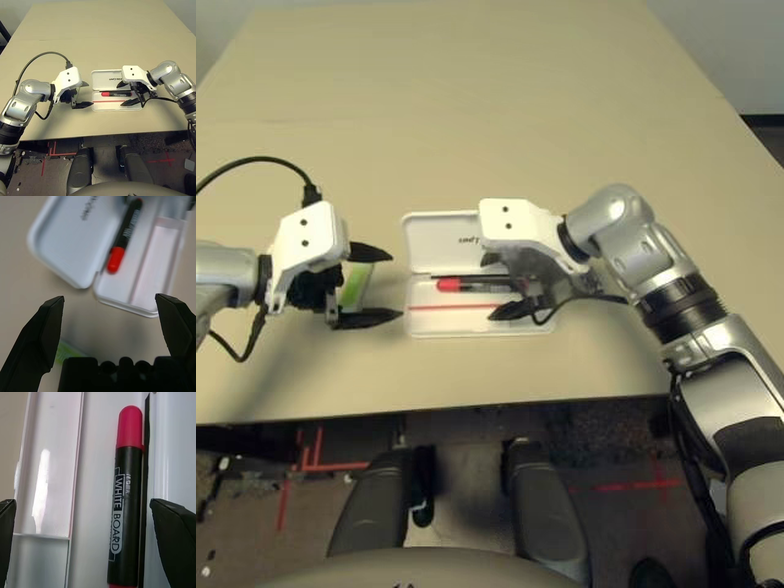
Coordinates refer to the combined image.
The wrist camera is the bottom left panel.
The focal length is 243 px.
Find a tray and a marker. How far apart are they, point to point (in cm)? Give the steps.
Tray: at (50, 470), depth ≈ 16.4 cm
Marker: at (125, 500), depth ≈ 15.0 cm
Difference in the image plane ≈ 5.2 cm
Depth difference = 16.4 - 15.0 = 1.4 cm
Distance = sqrt(difference in the image plane^2 + depth difference^2) = sqrt(5.2^2 + 1.4^2) = 5.4 cm
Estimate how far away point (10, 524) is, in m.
0.112
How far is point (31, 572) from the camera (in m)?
0.153
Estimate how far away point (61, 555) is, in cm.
15.4
